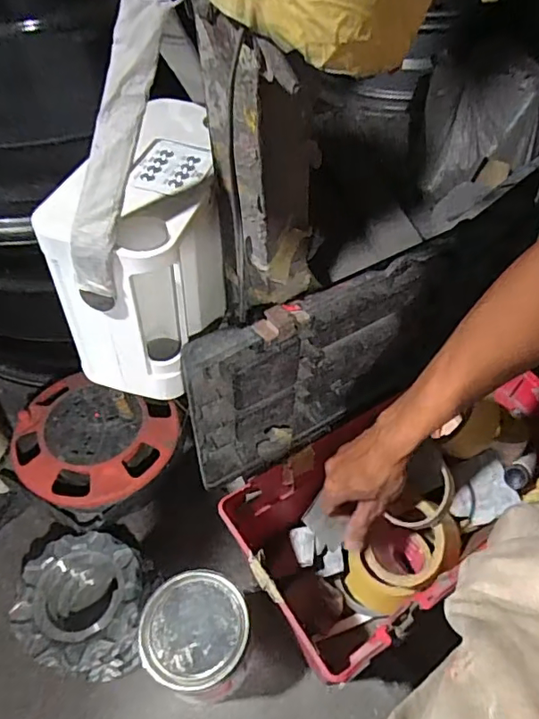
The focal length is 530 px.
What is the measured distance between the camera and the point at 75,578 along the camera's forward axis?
600mm

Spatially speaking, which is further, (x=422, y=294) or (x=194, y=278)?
(x=422, y=294)

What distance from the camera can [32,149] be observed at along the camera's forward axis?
520mm

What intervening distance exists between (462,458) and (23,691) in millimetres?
537

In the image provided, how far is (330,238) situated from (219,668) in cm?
88.6

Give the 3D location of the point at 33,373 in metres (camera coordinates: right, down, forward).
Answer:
(-0.343, 0.021, 0.788)

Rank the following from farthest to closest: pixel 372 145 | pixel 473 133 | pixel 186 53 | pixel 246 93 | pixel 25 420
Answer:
pixel 372 145 → pixel 473 133 → pixel 25 420 → pixel 186 53 → pixel 246 93

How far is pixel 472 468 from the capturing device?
58.5 cm

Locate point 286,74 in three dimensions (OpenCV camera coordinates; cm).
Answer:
(0.9, -15.3, 28.6)

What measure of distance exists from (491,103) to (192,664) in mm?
924

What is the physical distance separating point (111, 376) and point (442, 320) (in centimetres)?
35.9

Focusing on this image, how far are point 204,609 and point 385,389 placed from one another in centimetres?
30.7

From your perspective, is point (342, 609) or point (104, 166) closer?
point (104, 166)

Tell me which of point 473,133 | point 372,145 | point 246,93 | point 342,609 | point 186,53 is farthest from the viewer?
point 372,145

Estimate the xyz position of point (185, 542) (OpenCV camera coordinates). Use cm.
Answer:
(-10.5, 22.9, 66.1)

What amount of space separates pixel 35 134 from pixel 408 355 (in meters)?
0.440

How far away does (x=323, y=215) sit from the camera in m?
1.108

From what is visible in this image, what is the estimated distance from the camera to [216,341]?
1.346 feet

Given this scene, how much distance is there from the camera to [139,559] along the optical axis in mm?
608

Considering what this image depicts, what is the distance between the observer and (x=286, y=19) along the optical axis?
0.256 metres

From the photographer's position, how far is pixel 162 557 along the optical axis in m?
0.641

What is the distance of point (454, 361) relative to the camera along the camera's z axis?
0.426 metres
